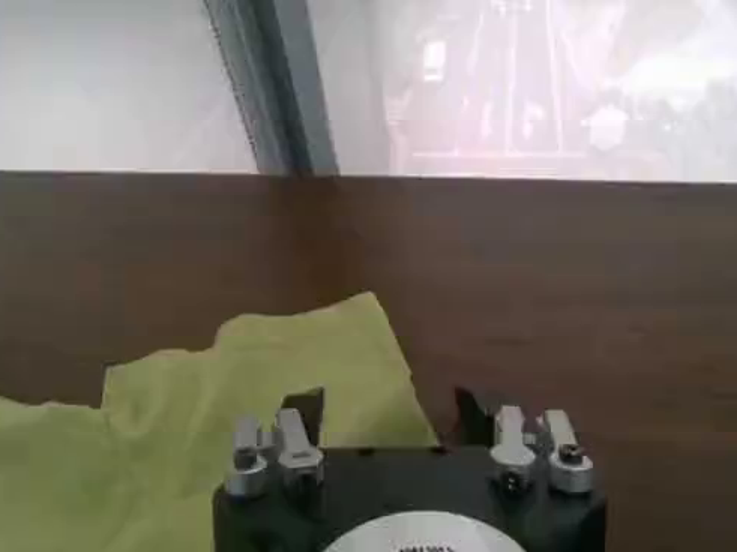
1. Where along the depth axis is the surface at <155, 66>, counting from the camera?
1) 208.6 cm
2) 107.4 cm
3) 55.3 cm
3
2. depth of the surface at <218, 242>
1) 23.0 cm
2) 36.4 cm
2
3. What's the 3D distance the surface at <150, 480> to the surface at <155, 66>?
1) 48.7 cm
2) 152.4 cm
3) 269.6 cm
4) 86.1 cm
1
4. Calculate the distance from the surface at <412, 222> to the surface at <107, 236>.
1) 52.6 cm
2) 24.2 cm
2
